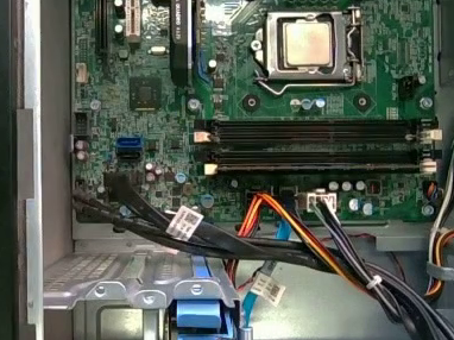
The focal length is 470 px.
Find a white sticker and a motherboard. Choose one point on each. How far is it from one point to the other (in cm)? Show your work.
White sticker: at (185, 221), depth: about 24.6 cm
Motherboard: at (254, 55), depth: about 31.8 cm
Difference in the image plane: about 11.7 cm
Depth difference = 31.8 - 24.6 = 7.2 cm
Total distance = sqrt(difference in the image plane^2 + depth difference^2) = sqrt(11.7^2 + 7.2^2) = 13.7 cm
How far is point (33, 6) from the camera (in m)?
0.167
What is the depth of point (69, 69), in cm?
31.7
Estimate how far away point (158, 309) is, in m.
0.179
